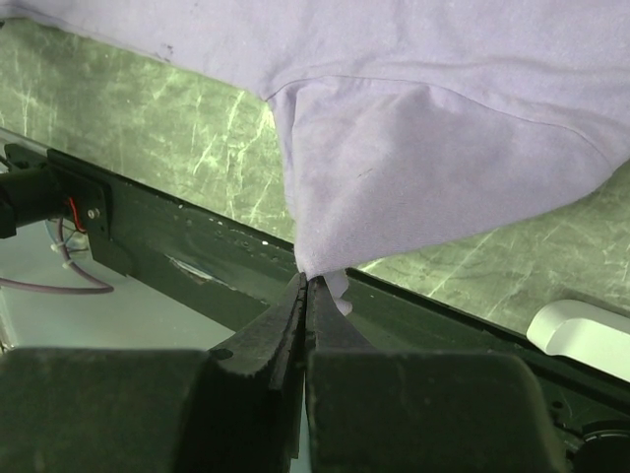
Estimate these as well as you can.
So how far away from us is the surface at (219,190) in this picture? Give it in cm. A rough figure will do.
approx. 35 centimetres
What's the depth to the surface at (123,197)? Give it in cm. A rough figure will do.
approx. 42 centimetres
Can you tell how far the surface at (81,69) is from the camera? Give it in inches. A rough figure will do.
approx. 15 inches
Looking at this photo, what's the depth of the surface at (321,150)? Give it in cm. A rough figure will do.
approx. 25 centimetres
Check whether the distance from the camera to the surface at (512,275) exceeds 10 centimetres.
yep
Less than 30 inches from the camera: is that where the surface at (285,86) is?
yep
